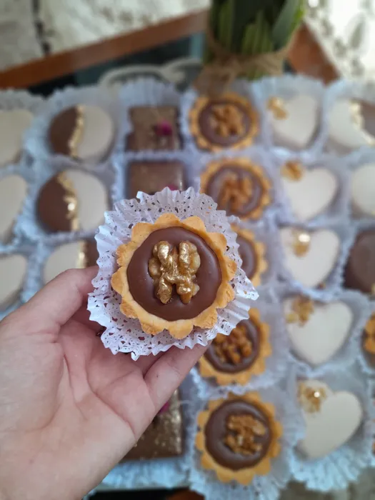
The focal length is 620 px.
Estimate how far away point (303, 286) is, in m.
0.35
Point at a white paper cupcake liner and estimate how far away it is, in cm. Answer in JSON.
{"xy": [106, 262], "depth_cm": 25.7}
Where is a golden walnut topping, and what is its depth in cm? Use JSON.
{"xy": [174, 271], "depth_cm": 24.1}
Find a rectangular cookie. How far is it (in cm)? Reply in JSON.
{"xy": [161, 435], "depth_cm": 32.1}
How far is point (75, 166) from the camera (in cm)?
37.2
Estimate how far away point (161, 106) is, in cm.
39.0
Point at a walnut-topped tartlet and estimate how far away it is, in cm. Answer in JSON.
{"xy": [174, 275], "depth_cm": 24.0}
